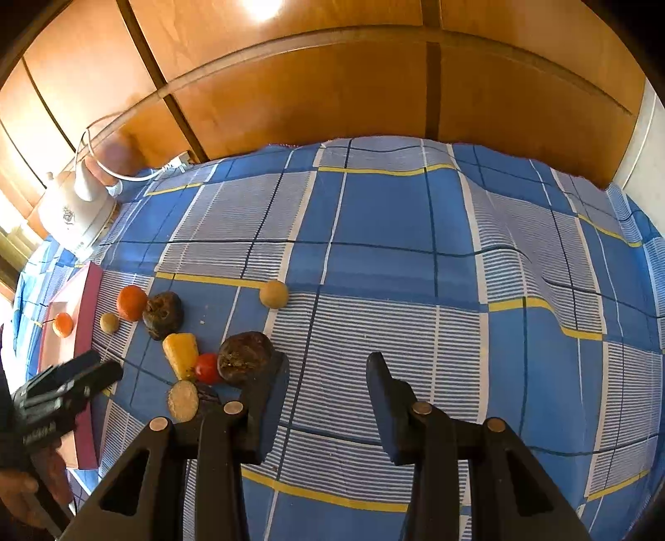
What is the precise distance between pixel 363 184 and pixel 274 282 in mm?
148

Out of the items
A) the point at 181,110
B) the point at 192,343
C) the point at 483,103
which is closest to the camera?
the point at 192,343

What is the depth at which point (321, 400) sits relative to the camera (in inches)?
6.66

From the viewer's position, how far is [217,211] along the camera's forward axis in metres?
0.287

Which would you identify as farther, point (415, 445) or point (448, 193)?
point (448, 193)

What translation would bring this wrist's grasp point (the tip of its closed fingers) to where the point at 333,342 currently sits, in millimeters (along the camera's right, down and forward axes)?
(4, 2, 60)

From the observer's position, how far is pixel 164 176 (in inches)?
15.00

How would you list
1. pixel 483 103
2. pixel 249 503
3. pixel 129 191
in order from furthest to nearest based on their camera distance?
1. pixel 129 191
2. pixel 483 103
3. pixel 249 503

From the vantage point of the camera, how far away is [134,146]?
344 mm

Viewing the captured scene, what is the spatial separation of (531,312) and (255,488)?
0.790 ft

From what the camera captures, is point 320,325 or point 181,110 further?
point 181,110

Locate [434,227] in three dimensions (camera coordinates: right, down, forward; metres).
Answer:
(0.100, -0.059, 0.218)

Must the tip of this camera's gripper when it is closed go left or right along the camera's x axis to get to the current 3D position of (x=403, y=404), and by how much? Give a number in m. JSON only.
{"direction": "right", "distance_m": 0.026}

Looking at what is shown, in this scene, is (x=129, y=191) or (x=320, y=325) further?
(x=129, y=191)

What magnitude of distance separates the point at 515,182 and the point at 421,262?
192 millimetres

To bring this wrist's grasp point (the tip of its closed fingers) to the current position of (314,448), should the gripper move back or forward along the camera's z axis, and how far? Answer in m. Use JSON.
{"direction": "forward", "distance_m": 0.024}

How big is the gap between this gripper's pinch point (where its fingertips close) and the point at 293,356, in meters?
0.067

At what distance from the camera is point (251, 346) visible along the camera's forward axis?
0.572ft

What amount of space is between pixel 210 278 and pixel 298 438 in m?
0.173

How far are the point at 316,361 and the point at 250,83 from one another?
0.359 m

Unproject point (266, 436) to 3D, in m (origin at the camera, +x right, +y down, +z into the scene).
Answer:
(-0.019, 0.046, 0.069)

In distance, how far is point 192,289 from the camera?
0.784 ft

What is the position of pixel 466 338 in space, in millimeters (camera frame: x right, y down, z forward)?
(106, 36, 170)

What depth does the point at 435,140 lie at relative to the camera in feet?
0.977

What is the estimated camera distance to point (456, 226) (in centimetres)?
20.8

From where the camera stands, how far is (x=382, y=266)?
210 millimetres

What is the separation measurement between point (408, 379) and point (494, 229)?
14.6 cm
